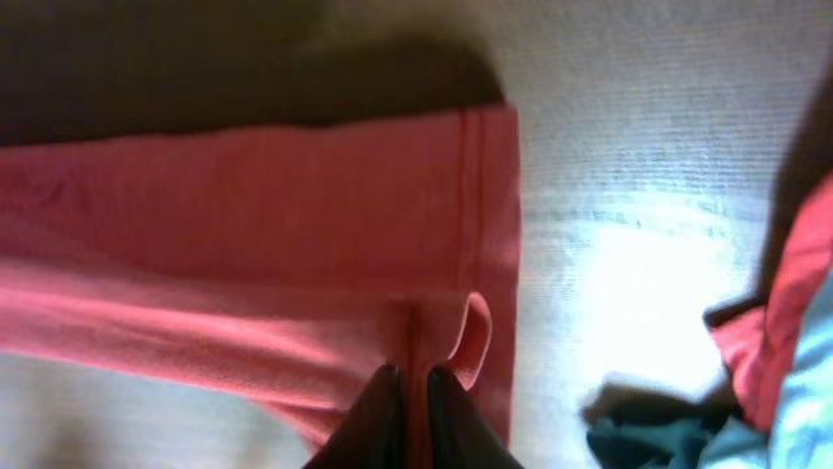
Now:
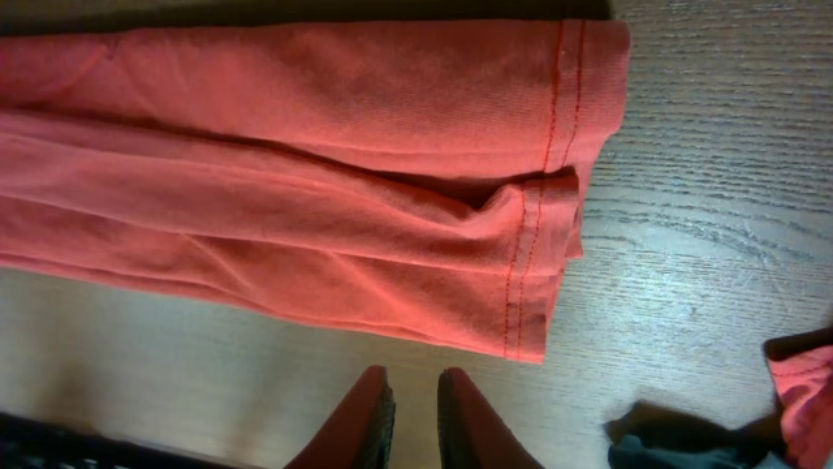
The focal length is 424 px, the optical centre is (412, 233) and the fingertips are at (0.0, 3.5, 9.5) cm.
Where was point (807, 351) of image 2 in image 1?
[739, 316]
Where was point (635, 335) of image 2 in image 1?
[590, 322]
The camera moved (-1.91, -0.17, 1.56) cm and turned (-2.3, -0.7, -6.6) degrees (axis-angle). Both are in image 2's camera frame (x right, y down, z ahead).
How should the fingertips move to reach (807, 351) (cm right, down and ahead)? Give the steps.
In image 1: (739, 316)
Lens distortion: small
Corrected for the turn = (739, 316) rotated by (2.3, 0.7, 6.6) degrees = (734, 336)
Parallax in x = 734 − 807 = -73 px
Pixels from centre = 734 − 412 = 322 px
Depth = (focal length × move right − pixels from centre × move ahead) ÷ parallax = (424 × (-1.91) − 322 × 1.56) ÷ (-73) = (-809.84 − 502.32) ÷ (-73) = -1312.16 ÷ (-73) = 18.0 cm
Right of the camera ≈ 17.0 cm
Down from the camera ≈ 5.0 cm
From the fingertips = (right, down, depth) − fingertips = (17.0, 5.0, 18.0) − (0.0, 3.5, 9.5) = (17.0, 1.5, 8.5) cm
Would closing now pinch that exact spot? no
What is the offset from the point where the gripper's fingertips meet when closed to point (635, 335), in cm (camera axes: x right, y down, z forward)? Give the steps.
In image 1: (590, 322)
Lens distortion: small
Corrected for the turn = (590, 322) rotated by (2.3, 0.7, 6.6) degrees = (584, 325)
Parallax in x = 584 − 635 = -51 px
Pixels from centre = 584 − 412 = 172 px
Depth = (focal length × move right − pixels from centre × move ahead) ÷ parallax = (424 × (-1.91) − 172 × 1.56) ÷ (-51) = (-809.84 − 268.32) ÷ (-51) = -1078.16 ÷ (-51) = 21.1 cm
Right of the camera = (x − centre x) × depth ÷ focal length = (635 − 412) × 21.1 ÷ 424 = 11.1 cm
Down from the camera = (y − centre y) × depth ÷ focal length = (335 − 233) × 21.1 ÷ 424 = 5.1 cm
From the fingertips = (right, down, depth) − fingertips = (11.1, 5.1, 21.1) − (0.0, 3.5, 9.5) = (11.1, 1.6, 11.6) cm
Would closing now pinch that exact spot? no
